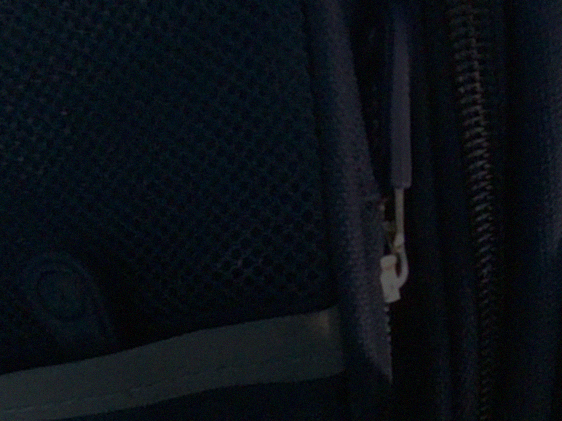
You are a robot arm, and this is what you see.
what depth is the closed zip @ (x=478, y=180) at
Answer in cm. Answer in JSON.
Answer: {"value_cm": 8.7}
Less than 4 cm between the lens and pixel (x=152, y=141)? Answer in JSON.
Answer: {"value": false}
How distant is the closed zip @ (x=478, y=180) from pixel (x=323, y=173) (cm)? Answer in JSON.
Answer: {"value_cm": 2.4}
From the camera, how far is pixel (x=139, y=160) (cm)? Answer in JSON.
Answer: {"value_cm": 8.6}
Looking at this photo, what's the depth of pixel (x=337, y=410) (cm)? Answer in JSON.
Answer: {"value_cm": 8.8}
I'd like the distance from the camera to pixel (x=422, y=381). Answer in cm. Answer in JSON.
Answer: {"value_cm": 9.3}
